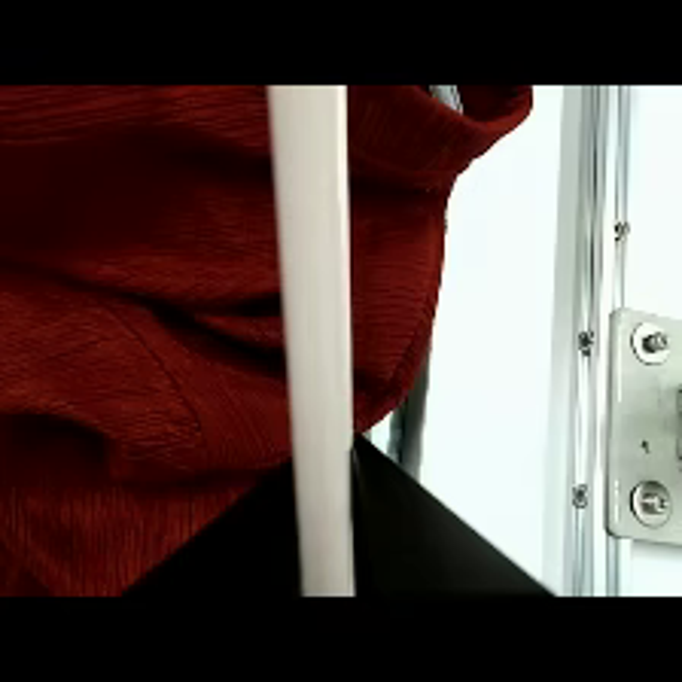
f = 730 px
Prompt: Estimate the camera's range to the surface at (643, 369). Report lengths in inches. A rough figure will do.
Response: Roughly 13 inches.

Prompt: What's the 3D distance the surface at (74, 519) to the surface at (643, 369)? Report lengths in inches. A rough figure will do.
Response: Somewhere around 10 inches.

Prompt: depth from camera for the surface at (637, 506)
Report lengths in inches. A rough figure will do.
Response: About 12 inches from the camera.

